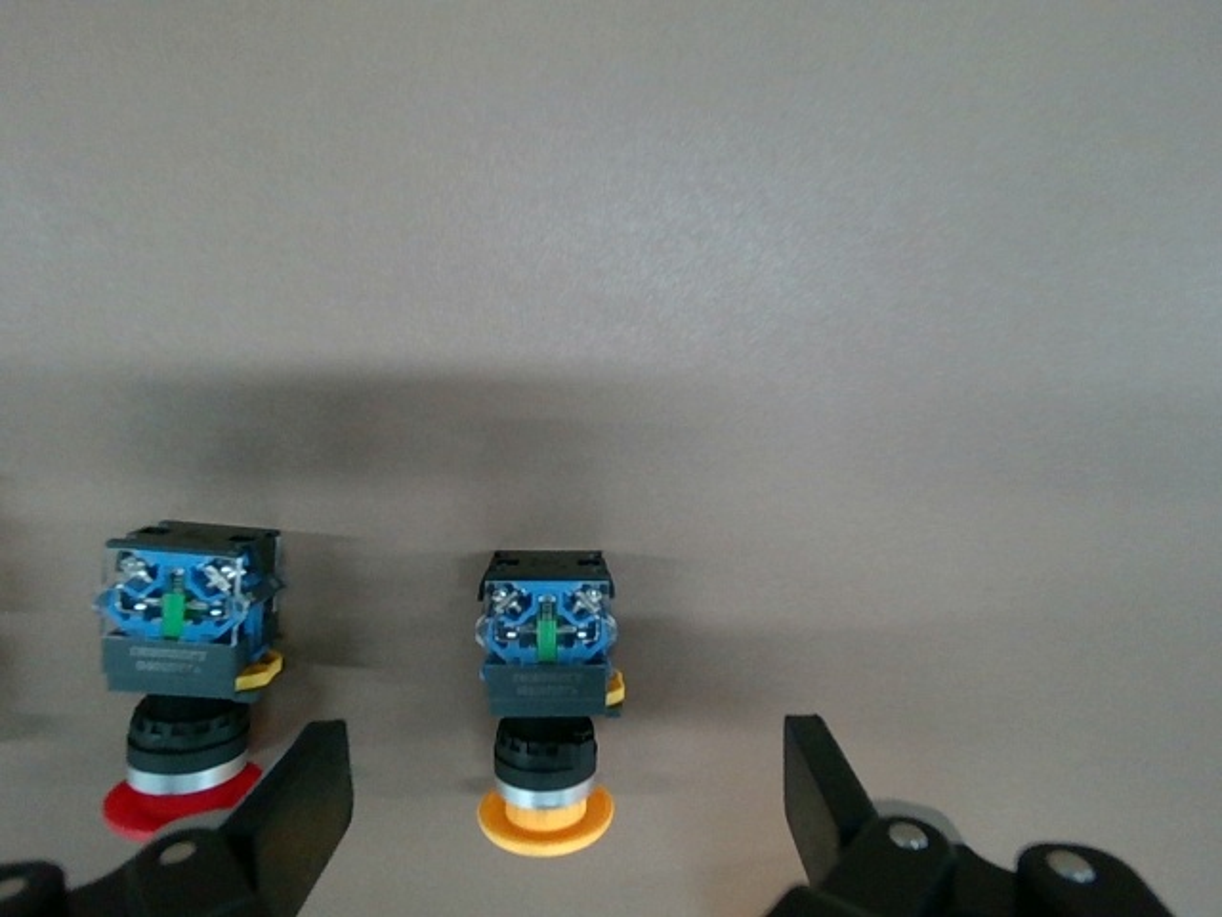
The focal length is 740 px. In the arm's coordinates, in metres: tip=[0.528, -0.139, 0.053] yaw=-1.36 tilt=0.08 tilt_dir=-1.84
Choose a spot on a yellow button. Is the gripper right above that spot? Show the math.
Yellow button: pixel (548, 709)
Where the gripper would land: (564, 667)
Gap right in the image ≈ -0.005 m
Gap up in the image ≈ -0.012 m
Image right, in the arm's axes = (cos(yaw), sin(yaw)) = (cos(-1.36), sin(-1.36)) = (0.209, -0.978)
Image up, in the arm's axes = (-sin(yaw), cos(yaw)) = (0.978, 0.209)
Move = gap right × image right + gap up × image up = -0.005 × (0.209, -0.978) + (-0.012) × (0.978, 0.209) = (-0.013, 0.002) m
New position = tip + move = (0.528, -0.139) + (-0.013, 0.002) = (0.515, -0.137) m
Length of the move = √((-0.013)² + 0.002²) = 0.013 m
Lined up (within 0.02 m)? 0.013 < 0.02, so yes
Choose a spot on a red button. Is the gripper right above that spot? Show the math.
Red button: pixel (182, 690)
Where the gripper would land: (564, 667)
Gap right in the image ≈ -0.099 m
Gap up in the image ≈ -0.002 m
Image right, in the arm's axes = (cos(yaw), sin(yaw)) = (cos(-1.36), sin(-1.36)) = (0.209, -0.978)
Image up, in the arm's axes = (-sin(yaw), cos(yaw)) = (0.978, 0.209)
Move = gap right × image right + gap up × image up = -0.099 × (0.209, -0.978) + (-0.002) × (0.978, 0.209) = (-0.023, 0.096) m
New position = tip + move = (0.528, -0.139) + (-0.023, 0.096) = (0.505, -0.043) m
Length of the move = √((-0.023)² + 0.096²) = 0.099 m
Lined up (within 0.02 m)? 0.099 ≥ 0.02, so no
